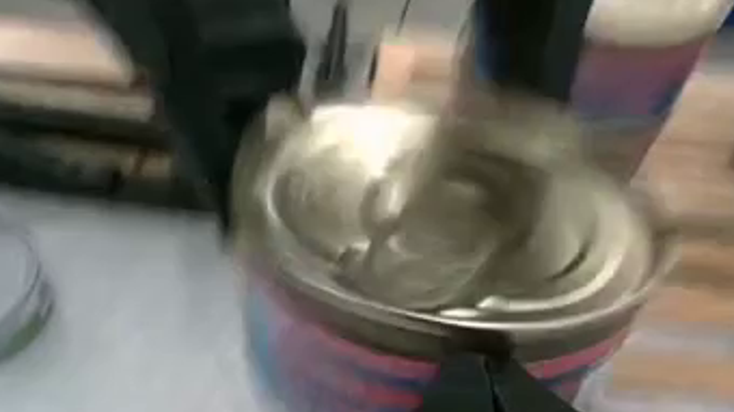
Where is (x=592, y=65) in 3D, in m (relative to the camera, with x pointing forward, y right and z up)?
(0.218, 0.071, 0.044)

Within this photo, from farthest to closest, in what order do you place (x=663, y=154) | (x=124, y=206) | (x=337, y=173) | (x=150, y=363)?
(x=124, y=206)
(x=150, y=363)
(x=663, y=154)
(x=337, y=173)

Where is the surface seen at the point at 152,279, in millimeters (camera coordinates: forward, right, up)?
(441, -132, -46)

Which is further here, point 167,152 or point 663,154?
point 167,152

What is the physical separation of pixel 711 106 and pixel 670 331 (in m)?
0.137

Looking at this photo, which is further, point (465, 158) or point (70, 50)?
point (70, 50)

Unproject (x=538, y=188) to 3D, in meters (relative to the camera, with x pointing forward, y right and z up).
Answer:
(0.132, 0.033, 0.003)

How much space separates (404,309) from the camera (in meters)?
0.112

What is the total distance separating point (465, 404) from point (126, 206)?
1.416 ft

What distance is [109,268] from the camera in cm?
44.4

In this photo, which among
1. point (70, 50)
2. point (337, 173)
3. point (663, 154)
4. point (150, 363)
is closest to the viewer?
point (337, 173)

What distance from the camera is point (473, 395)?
8.6 cm

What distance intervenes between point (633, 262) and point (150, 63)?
0.316 feet

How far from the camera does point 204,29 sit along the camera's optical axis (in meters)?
0.131

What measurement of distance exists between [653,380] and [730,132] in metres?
0.146

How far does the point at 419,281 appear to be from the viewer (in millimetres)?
118

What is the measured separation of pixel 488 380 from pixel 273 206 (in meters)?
0.053

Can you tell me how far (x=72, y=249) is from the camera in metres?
0.452

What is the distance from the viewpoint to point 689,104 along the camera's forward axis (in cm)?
32.1

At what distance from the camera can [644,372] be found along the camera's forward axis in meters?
0.219

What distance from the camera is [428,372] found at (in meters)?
0.113

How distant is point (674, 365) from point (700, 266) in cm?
4.8

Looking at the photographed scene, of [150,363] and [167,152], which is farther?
[167,152]
